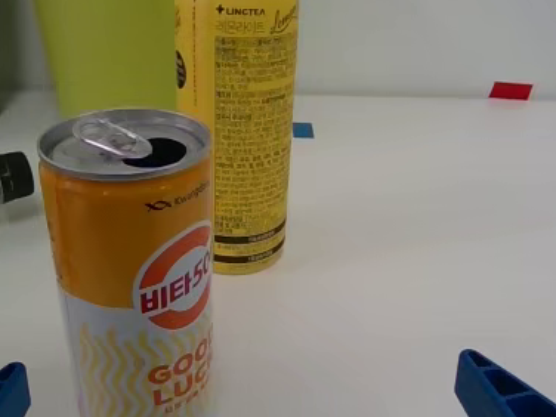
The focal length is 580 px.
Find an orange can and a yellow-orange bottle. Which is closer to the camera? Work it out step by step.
Orange can: pixel (127, 219), depth ≈ 16.1 cm
Yellow-orange bottle: pixel (237, 18), depth ≈ 26.7 cm
Comparison: 16.1 < 26.7
Answer: orange can
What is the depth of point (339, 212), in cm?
41.0
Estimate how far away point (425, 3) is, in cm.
58.9
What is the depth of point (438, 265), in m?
0.356
